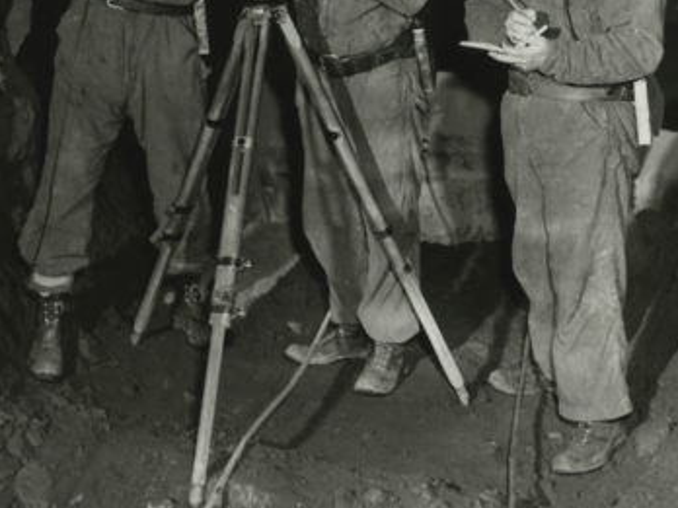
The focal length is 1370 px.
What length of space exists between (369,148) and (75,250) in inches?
47.3

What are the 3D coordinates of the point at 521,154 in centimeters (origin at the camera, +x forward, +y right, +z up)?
(475, 63, 34)

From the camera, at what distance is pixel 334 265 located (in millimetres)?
5430

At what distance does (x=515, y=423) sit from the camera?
16.6ft

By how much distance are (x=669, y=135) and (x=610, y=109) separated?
205cm

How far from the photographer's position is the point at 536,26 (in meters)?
4.30

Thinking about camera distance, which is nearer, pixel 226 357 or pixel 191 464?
pixel 191 464

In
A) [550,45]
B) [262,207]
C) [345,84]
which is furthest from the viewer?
[262,207]

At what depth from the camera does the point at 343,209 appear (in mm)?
5401

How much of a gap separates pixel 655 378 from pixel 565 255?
801mm

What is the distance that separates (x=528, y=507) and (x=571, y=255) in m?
0.85

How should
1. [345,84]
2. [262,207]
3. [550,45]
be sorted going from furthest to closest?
[262,207]
[345,84]
[550,45]

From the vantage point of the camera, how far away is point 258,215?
7010 millimetres

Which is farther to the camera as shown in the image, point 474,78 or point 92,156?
point 474,78

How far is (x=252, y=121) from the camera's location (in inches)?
180

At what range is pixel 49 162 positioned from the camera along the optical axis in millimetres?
5227

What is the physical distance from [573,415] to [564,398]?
7 centimetres

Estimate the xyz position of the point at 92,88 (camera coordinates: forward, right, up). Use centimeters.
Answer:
(512, -93, 63)

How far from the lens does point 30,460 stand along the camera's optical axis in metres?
4.78

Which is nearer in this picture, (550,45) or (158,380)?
(550,45)

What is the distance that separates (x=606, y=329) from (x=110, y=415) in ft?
6.12

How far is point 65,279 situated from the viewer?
526 cm

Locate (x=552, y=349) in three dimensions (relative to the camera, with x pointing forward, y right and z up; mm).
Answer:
(4897, 751, -335)
